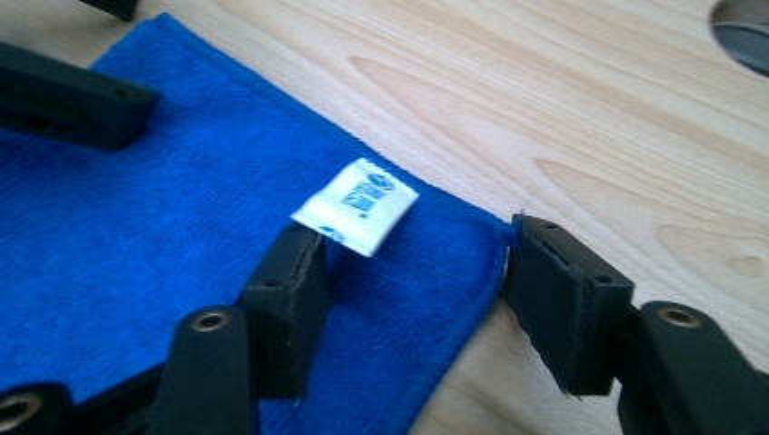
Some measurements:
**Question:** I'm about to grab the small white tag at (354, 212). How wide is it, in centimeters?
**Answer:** Approx. 1.7 cm

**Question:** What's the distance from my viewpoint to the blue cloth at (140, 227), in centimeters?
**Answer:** Approx. 9.9 cm

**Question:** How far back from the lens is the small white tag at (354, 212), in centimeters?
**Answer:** Approx. 8.6 cm

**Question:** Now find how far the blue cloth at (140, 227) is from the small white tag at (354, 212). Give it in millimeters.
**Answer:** Approx. 57 mm

